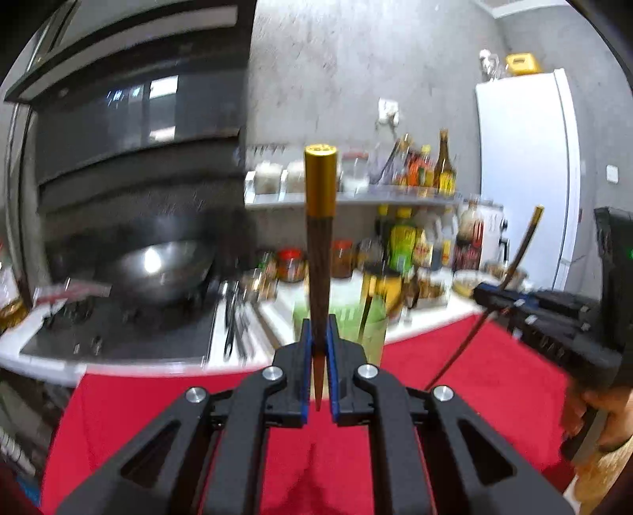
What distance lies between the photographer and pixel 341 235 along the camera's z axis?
85.4cm

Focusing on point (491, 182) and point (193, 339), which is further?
point (491, 182)

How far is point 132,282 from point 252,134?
0.581 meters

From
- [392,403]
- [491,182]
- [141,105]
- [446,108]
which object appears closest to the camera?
[392,403]

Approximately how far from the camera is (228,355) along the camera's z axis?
45.3 centimetres

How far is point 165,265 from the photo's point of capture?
2.104ft

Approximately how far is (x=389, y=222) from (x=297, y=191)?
14.43 inches

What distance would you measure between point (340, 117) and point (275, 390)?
2.811 feet

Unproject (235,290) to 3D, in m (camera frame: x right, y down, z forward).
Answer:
(-0.237, 0.071, 0.698)

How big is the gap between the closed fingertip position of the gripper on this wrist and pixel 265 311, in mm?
520

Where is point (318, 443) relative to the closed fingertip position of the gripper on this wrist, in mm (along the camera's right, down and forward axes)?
(4, 206, 141)

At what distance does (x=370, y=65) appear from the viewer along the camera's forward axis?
2.195 feet

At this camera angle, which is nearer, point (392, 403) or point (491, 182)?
point (392, 403)

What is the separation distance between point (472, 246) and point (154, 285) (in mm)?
972

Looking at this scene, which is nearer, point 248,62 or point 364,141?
point 248,62

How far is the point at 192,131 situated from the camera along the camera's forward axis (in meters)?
0.567

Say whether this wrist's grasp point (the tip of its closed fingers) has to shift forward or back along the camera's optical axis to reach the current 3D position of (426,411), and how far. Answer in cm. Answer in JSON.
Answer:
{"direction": "back", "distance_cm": 6.7}

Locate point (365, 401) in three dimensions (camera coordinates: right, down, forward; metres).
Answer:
(0.016, 0.043, 0.069)

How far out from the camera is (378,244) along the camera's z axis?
83.7 cm

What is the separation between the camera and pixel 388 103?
737mm

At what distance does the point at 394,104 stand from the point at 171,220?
895 mm

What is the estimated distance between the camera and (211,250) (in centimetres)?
62.8

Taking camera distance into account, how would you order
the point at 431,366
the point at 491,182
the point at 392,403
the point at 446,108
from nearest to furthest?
the point at 392,403 < the point at 431,366 < the point at 446,108 < the point at 491,182

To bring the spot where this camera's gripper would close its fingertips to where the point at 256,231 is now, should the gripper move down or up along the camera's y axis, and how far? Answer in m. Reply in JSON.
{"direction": "up", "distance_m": 0.151}

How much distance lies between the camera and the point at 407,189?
75.5cm

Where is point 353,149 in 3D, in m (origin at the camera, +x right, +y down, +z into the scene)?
(0.133, -0.409, 0.771)

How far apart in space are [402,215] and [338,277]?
1.086ft
